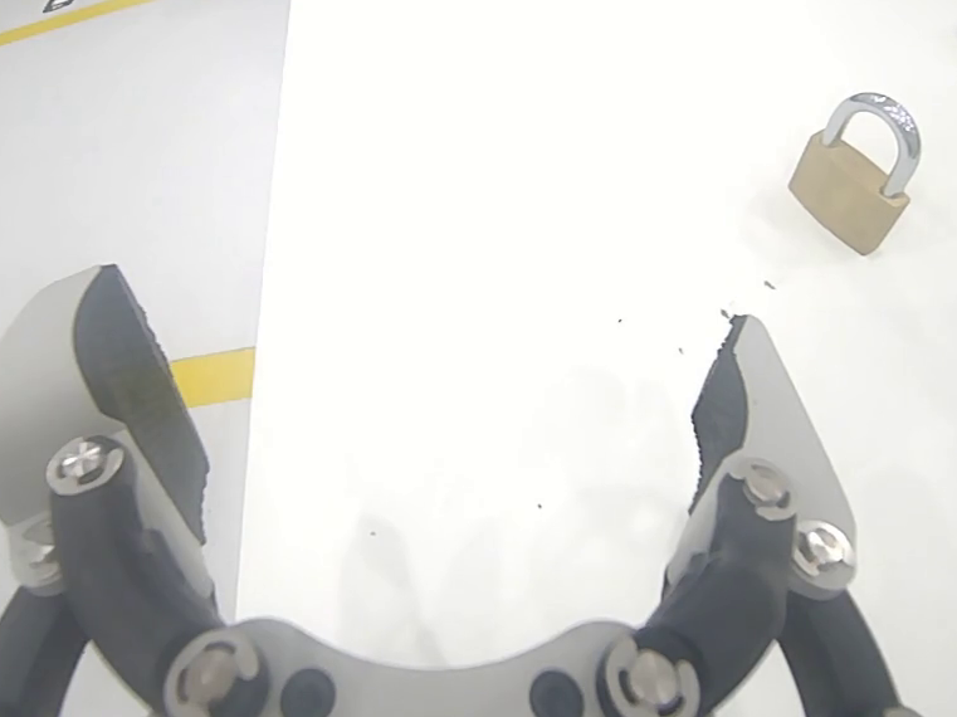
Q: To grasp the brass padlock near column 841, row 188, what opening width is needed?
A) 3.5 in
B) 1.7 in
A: B
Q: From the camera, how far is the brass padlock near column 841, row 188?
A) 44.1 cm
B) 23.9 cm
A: B
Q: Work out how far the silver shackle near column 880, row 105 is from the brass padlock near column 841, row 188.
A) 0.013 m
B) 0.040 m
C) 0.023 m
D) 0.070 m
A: B
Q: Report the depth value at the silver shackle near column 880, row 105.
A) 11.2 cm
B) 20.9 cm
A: B
